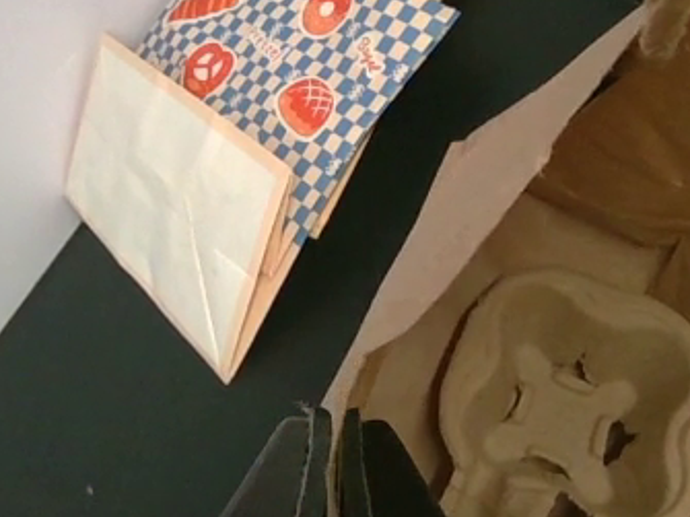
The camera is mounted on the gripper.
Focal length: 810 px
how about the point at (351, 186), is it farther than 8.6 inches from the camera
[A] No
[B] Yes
B
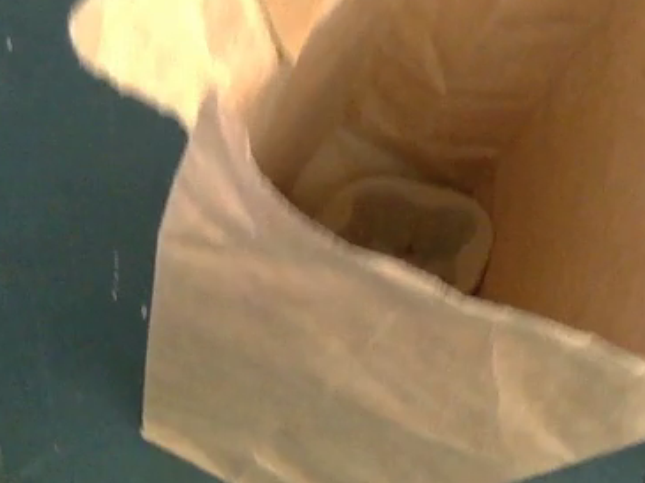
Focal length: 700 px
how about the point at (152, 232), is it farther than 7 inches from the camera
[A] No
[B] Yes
B
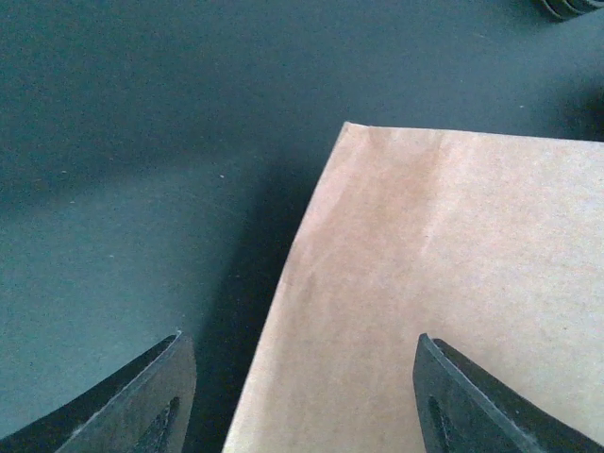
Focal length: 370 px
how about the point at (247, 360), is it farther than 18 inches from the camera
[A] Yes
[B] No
B
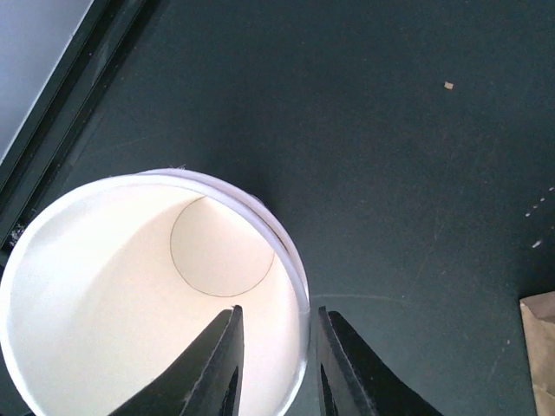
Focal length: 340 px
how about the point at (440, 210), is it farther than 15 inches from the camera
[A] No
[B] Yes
A
